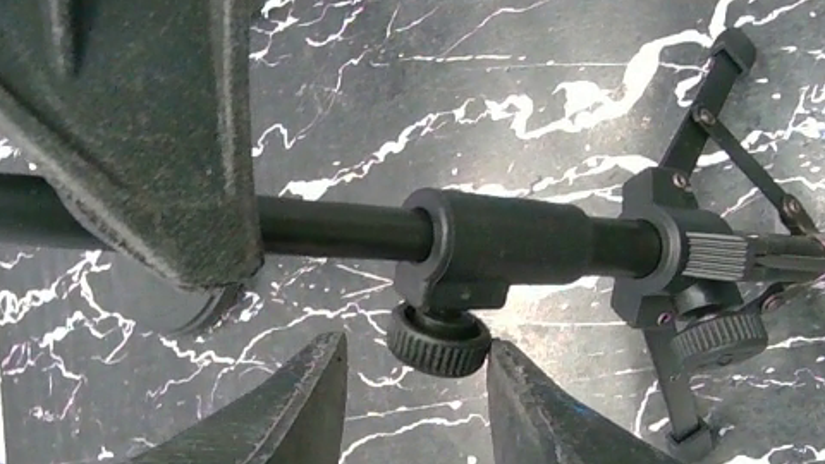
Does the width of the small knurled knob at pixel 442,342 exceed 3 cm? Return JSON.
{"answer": false}
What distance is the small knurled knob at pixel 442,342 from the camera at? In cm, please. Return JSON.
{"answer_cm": 13.3}
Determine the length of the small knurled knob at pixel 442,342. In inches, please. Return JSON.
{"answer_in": 0.8}
